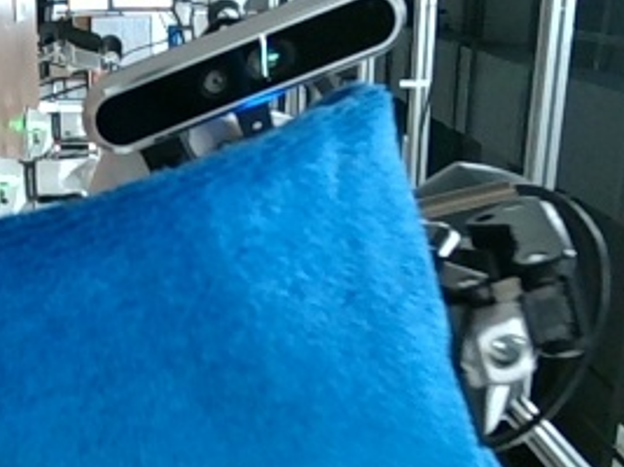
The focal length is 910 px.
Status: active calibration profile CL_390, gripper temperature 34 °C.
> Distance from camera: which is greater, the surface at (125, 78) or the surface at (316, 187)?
surface at (125, 78)
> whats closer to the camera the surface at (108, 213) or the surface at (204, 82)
surface at (108, 213)
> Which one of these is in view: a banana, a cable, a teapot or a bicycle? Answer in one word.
Cable
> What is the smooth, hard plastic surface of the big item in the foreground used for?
The big item in the foreground isn't smooth, hard plastic; it is soft and fuzzy.
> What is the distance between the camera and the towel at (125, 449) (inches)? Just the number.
6.2
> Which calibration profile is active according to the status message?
The active calibration profile is CL_390.
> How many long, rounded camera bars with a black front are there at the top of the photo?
There is one long, rounded camera bar.
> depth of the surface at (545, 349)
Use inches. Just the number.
10.7
